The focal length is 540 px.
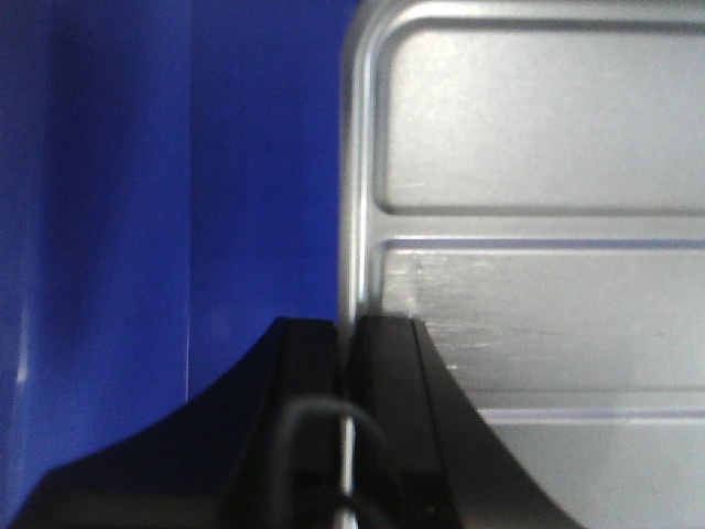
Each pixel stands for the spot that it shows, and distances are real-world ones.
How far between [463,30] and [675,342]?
0.309 feet

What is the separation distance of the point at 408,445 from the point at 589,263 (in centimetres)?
8.0

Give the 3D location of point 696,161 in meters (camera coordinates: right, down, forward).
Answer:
(0.079, -0.017, 0.121)

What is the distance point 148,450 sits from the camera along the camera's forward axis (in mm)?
64

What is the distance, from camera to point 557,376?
0.14 metres

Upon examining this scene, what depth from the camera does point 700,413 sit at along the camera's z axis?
0.14 m

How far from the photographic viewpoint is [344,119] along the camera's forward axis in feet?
0.37

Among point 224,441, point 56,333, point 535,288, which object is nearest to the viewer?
point 224,441

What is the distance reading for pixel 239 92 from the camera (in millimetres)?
315

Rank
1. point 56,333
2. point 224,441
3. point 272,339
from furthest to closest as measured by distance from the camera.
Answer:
1. point 56,333
2. point 272,339
3. point 224,441

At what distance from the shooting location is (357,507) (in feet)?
0.27

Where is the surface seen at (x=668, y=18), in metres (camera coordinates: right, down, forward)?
(0.068, -0.046, 0.113)

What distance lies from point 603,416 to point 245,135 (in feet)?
0.78

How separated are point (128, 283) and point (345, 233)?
0.20 meters

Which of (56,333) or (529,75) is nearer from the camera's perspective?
(529,75)

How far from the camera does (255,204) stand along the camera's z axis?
12.23 inches

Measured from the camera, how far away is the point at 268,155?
314mm

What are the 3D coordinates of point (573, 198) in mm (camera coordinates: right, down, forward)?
(52, -9, 121)

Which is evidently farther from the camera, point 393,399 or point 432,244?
point 432,244

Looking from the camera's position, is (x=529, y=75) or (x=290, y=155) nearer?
(x=529, y=75)

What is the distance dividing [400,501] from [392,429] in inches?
0.43

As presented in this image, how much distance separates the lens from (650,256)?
0.432 ft

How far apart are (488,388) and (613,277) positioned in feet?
0.13
